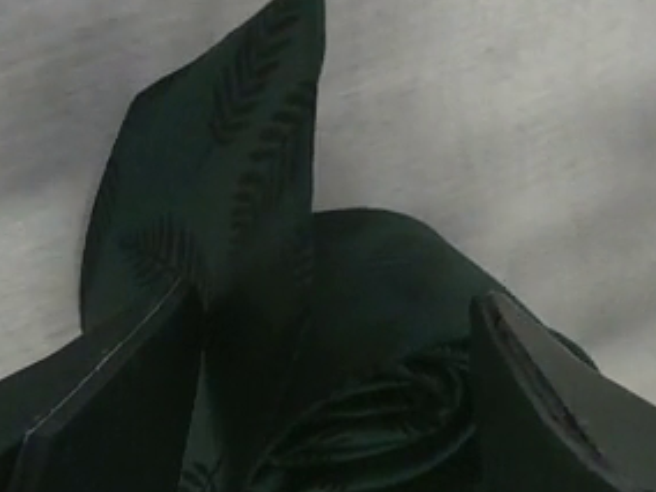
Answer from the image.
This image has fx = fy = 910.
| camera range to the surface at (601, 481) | 72 mm. |
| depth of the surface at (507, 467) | 115 mm. |
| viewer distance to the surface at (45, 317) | 199 mm. |
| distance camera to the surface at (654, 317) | 286 mm. |
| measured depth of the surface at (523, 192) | 240 mm. |
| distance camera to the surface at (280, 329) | 154 mm. |
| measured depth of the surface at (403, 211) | 226 mm. |
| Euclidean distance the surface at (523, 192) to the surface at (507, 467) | 135 mm. |
